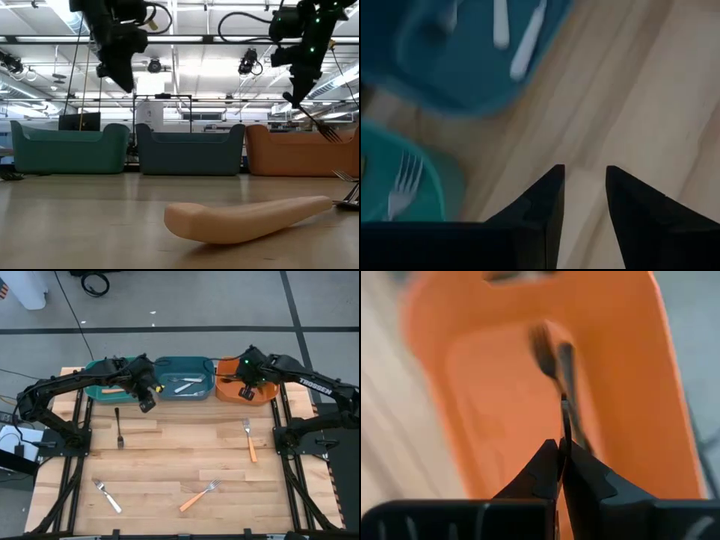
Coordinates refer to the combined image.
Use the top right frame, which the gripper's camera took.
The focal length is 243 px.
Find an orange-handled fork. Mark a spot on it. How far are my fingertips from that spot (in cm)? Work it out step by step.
Where the fingertips would meet: at (590, 179), depth ≈ 11.0 cm
Orange-handled fork: at (401, 186), depth ≈ 25.9 cm
Ahead = object depth - fingertip depth = 25.9 - 11.0 = 14.9 cm
Right of the fingertips ≈ -18.9 cm
Down from the fingertips ≈ 3.5 cm
Total distance = √(ahead² + right² + down²) = √(14.9² + (-18.9)² + 3.5²) = 24.3 cm
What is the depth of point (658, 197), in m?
0.07
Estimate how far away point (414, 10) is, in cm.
26.8
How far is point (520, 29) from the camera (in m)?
0.29
